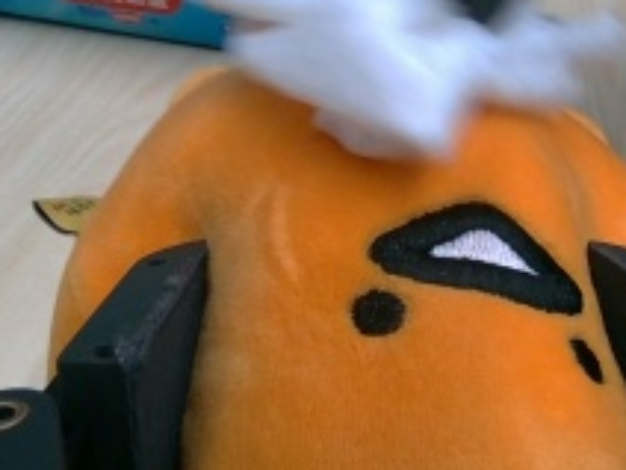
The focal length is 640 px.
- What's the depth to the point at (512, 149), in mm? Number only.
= 95
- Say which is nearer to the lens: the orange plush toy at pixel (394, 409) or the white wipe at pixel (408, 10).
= orange plush toy
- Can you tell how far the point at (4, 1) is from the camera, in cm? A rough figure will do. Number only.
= 28
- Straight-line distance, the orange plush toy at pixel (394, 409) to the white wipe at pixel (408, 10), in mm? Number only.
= 60
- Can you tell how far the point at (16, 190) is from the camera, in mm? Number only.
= 223
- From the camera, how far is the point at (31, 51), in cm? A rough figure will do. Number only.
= 28
